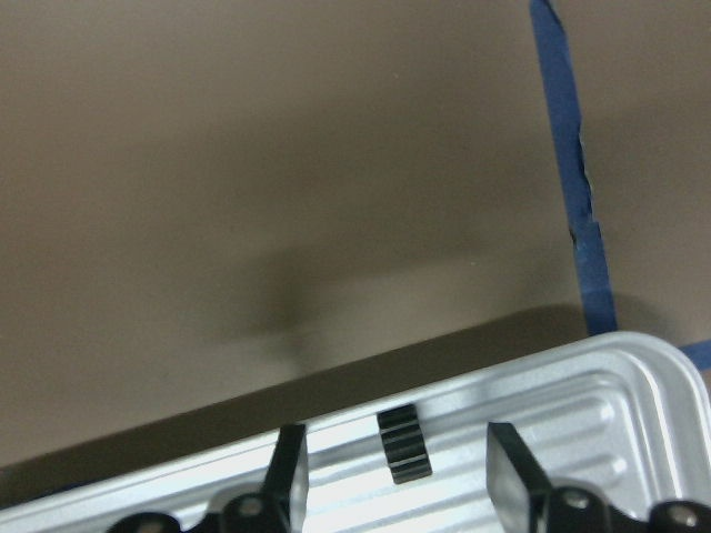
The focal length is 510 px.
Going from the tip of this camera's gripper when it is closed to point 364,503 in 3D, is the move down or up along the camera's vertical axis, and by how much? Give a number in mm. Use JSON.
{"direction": "down", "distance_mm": 19}

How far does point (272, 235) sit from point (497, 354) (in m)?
0.083

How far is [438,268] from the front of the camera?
0.166 meters

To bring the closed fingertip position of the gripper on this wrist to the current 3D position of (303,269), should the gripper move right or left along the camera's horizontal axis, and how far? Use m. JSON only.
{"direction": "left", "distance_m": 0.030}

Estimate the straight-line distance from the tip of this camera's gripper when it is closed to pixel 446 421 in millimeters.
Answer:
20

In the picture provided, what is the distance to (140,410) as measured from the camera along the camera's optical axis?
6.65 inches

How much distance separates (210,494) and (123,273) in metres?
0.077

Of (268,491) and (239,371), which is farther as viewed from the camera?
(239,371)

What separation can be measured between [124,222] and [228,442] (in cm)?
7.9

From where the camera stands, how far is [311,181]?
0.164 m

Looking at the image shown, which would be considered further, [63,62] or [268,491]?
[63,62]

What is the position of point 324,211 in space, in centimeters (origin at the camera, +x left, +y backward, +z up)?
(1.2, -16.5, 1.7)

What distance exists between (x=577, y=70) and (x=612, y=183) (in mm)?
38

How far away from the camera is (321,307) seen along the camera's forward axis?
0.548ft

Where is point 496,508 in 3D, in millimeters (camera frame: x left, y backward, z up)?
(-38, -145, -70)

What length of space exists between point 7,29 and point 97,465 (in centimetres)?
14.3

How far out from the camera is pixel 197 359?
0.168 m

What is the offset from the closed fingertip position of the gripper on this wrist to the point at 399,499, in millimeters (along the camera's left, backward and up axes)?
(-1, -10, -18)

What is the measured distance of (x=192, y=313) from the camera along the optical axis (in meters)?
0.167

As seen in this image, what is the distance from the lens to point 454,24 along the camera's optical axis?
161mm

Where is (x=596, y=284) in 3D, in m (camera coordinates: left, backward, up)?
(-0.076, -0.168, -0.007)

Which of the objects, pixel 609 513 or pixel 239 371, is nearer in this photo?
pixel 609 513

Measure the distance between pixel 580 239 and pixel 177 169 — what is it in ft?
0.432

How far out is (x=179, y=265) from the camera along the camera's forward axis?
0.166 meters

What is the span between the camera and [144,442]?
0.170 m
